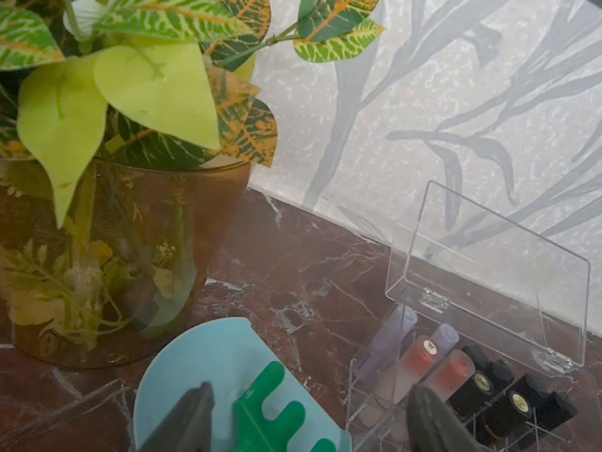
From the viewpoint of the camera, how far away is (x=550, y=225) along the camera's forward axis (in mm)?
533

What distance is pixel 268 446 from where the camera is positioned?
0.252 metres

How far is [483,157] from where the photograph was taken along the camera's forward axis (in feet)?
1.592

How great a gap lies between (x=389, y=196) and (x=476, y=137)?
13.7 centimetres

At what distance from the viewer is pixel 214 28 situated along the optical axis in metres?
0.113

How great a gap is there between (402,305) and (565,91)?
13.82 inches

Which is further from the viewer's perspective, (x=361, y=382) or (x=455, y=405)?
(x=361, y=382)

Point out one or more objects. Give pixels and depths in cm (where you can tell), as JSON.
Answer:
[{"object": "pale blue dish", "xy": [185, 383]}, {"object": "green rake", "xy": [274, 426], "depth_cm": 25.8}, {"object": "pink lipsticks", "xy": [423, 354], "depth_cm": 26.0}]

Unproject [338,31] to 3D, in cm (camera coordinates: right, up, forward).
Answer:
(2.1, 10.2, 19.5)

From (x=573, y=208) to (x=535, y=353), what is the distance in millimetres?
307

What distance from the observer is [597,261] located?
1.839 feet

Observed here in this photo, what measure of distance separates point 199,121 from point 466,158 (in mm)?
457

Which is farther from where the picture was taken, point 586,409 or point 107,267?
point 586,409

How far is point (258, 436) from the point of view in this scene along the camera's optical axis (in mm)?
255

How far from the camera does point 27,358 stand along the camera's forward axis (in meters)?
0.245

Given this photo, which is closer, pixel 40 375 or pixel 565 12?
pixel 40 375

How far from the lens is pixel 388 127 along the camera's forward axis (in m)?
0.472

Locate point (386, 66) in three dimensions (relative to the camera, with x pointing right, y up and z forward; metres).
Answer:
(0.105, 0.185, 0.432)
